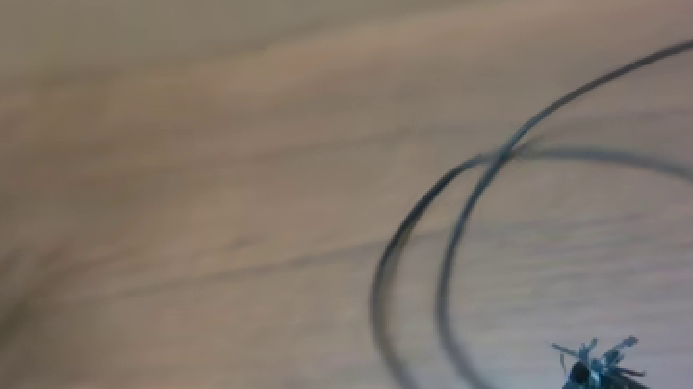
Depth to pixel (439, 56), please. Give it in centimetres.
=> 55.7 centimetres.
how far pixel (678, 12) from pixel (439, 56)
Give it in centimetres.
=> 18.1 centimetres.
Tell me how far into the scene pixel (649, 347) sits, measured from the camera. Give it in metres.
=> 0.366 metres.
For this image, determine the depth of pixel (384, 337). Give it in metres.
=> 0.407 metres.
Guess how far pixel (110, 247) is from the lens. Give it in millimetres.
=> 521 millimetres.
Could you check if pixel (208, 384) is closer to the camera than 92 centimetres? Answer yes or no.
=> Yes.
